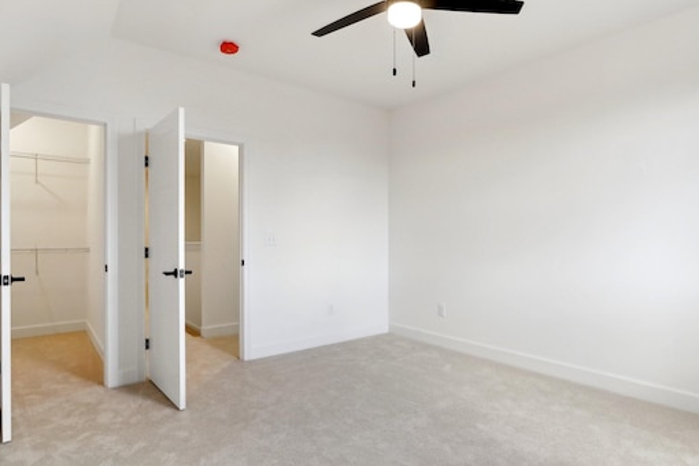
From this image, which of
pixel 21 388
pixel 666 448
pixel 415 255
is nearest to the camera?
pixel 666 448

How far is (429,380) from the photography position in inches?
127

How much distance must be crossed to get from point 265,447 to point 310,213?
2.47 meters

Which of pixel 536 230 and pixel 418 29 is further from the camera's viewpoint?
pixel 536 230

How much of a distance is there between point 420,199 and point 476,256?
0.96 m

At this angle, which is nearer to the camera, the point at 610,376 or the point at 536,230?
the point at 610,376

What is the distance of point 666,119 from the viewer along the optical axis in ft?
8.72

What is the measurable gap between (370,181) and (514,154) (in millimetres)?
1698

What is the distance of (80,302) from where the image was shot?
17.7ft

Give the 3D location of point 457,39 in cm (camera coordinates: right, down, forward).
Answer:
(81, -144, 310)

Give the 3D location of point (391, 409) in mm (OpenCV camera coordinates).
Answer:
(281, 1156, 2694)

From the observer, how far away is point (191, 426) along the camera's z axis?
251cm

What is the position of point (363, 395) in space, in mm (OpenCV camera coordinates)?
(111, 1158, 2946)

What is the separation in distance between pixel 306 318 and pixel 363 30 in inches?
105

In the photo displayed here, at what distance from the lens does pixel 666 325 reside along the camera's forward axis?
2.64 m

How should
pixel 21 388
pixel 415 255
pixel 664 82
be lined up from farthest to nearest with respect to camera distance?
pixel 415 255
pixel 21 388
pixel 664 82

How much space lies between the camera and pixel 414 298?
4560mm

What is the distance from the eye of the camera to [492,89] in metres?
3.79

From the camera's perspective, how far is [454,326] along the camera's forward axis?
4102 millimetres

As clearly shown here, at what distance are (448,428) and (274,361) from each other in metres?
1.92

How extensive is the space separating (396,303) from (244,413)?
7.99ft

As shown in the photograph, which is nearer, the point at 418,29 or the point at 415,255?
the point at 418,29

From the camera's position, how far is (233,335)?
16.6 ft
